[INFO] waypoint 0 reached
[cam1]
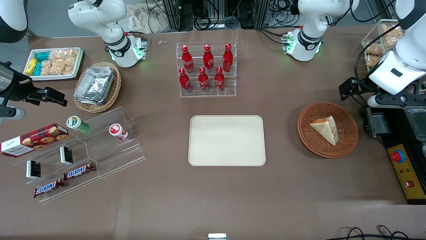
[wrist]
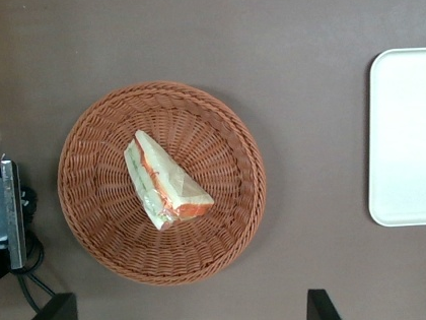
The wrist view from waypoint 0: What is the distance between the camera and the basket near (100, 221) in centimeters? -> 60.7 cm
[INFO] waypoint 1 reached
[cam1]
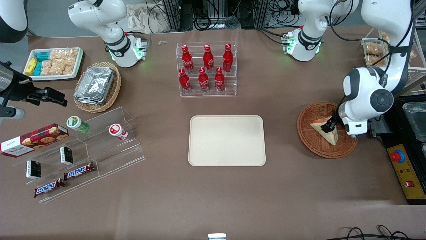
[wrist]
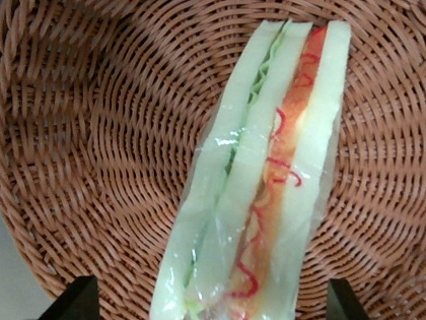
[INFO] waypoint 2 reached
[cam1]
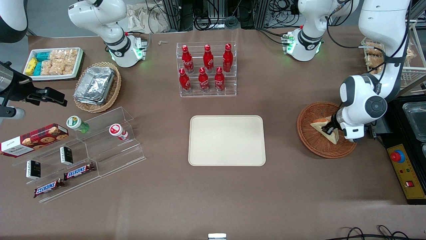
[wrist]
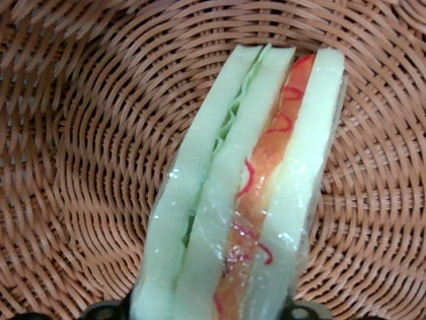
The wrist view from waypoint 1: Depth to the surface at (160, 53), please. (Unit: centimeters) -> 23.0 cm
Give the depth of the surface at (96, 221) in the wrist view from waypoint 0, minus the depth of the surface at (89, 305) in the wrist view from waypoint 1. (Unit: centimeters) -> 45.6 cm
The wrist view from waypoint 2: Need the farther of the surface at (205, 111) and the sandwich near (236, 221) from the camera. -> the surface at (205, 111)
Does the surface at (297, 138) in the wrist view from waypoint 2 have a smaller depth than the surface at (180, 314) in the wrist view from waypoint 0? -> yes
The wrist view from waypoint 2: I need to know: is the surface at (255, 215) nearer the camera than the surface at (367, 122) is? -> yes
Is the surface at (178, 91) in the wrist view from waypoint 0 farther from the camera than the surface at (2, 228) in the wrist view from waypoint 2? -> yes
